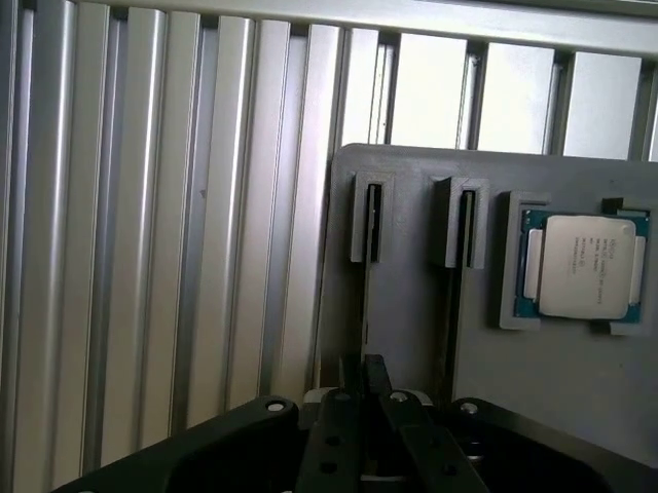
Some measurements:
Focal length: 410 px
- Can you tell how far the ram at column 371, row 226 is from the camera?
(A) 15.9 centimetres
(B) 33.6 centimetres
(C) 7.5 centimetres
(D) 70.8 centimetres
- A
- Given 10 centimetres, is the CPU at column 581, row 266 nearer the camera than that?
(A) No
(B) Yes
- A
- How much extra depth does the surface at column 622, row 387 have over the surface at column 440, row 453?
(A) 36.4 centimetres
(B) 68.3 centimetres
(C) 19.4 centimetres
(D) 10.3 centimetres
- D
